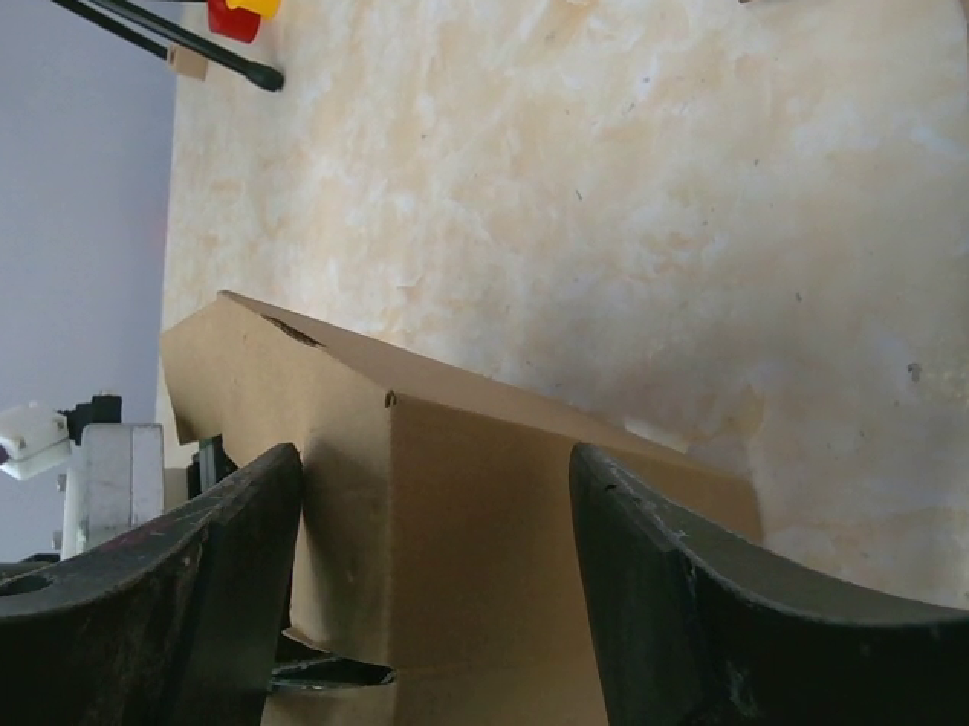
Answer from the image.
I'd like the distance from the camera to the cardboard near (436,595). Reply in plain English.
About 13 cm from the camera.
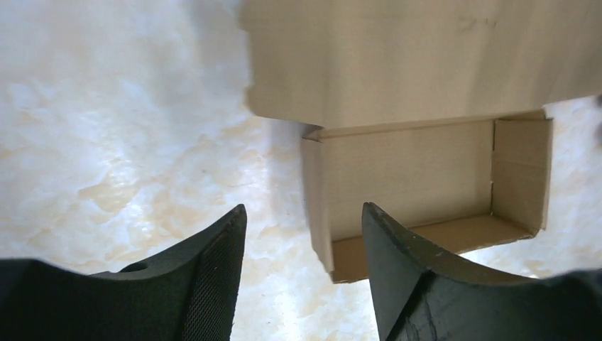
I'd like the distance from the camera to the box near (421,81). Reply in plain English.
About 18 cm from the camera.
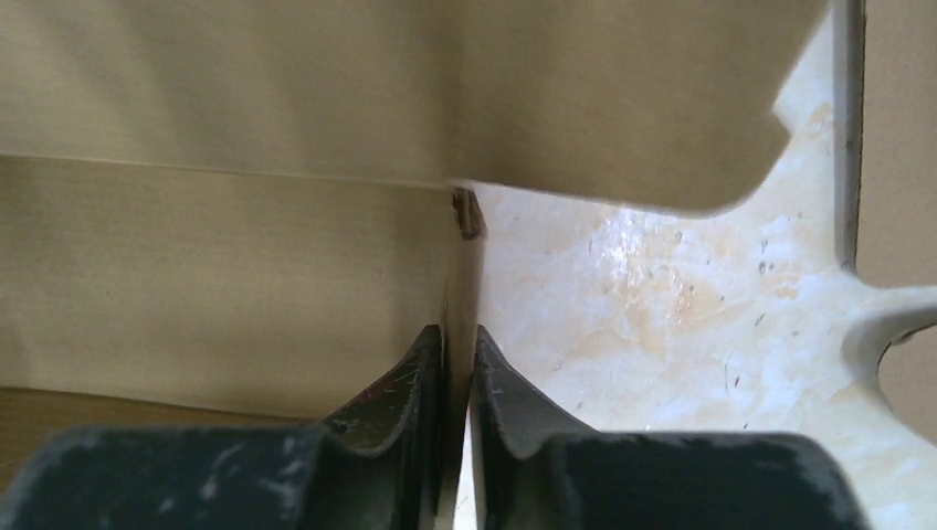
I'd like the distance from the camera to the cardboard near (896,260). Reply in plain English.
About 14 cm from the camera.
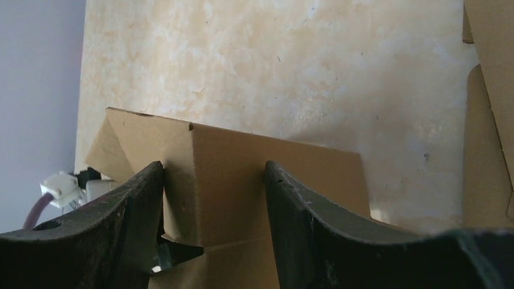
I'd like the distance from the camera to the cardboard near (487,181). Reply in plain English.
About 18 cm from the camera.
